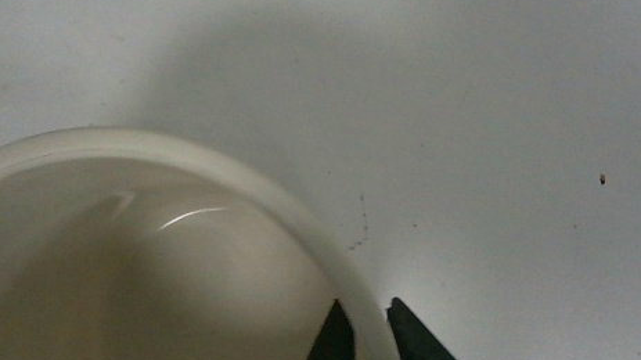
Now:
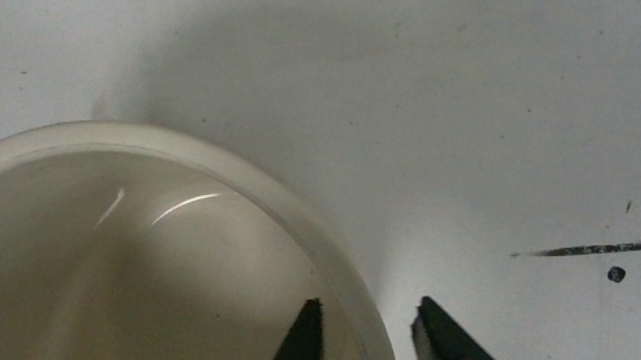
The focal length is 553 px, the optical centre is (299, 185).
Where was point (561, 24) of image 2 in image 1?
[93, 81]
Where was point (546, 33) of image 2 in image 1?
[80, 91]
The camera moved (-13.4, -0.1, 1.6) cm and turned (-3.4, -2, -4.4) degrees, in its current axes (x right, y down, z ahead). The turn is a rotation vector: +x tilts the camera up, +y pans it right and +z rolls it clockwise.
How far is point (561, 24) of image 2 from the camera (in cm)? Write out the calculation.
Same point in image 1: (93, 81)
Lens distortion: small
Corrected for the turn = (93, 81) rotated by (3.4, 2, 4.4) degrees = (122, 33)
Parallax in x = 122 − 561 = -439 px
Pixels from centre = 122 − 299 = -177 px
Depth = (focal length × move right − pixels from centre × move ahead) / parallax = (553 × (-13.4) − (-177) × 1.6) / (-439) = (-7410.2 − (-283.2)) / (-439) = -7127 / (-439) = 16.2 cm
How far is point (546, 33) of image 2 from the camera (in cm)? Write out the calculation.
Same point in image 1: (80, 91)
Lens distortion: small
Corrected for the turn = (80, 91) rotated by (3.4, 2, 4.4) degrees = (108, 42)
Parallax in x = 108 − 546 = -438 px
Pixels from centre = 108 − 299 = -191 px
Depth = (focal length × move right − pixels from centre × move ahead) / parallax = (553 × (-13.4) − (-191) × 1.6) / (-438) = (-7410.2 − (-305.6)) / (-438) = -7104.6 / (-438) = 16.2 cm
